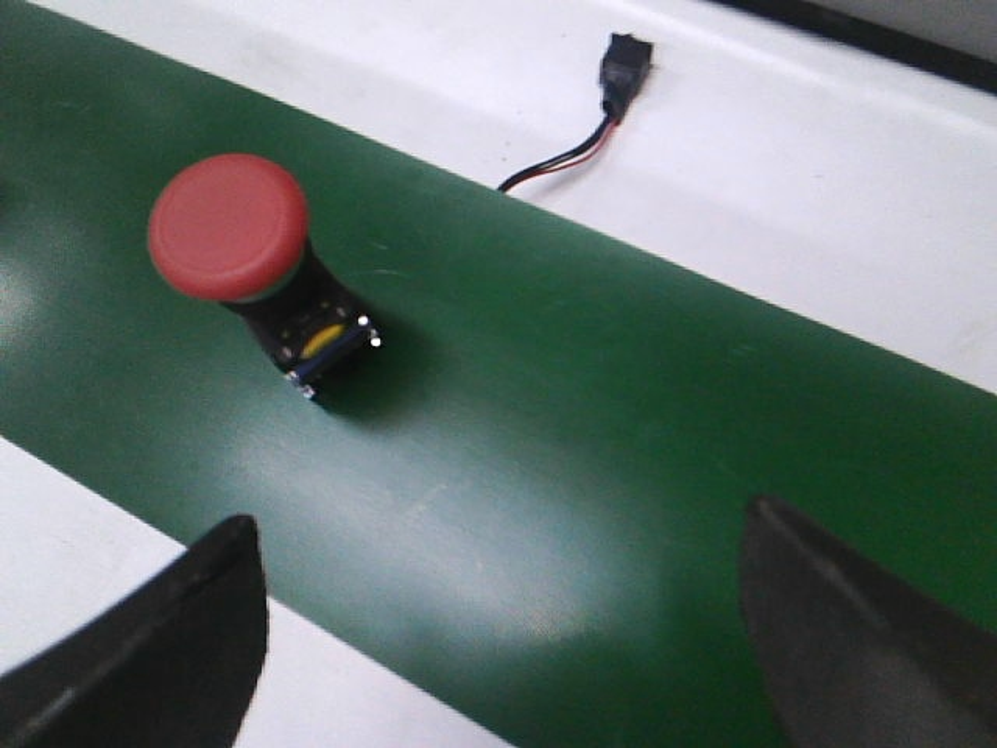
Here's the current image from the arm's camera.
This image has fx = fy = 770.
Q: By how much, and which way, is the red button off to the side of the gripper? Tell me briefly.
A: Around 2.4 in left.
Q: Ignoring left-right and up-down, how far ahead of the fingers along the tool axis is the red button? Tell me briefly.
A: 2.6 in more.
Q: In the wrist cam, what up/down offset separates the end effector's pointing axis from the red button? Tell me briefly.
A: Looks like 1.6 in up.
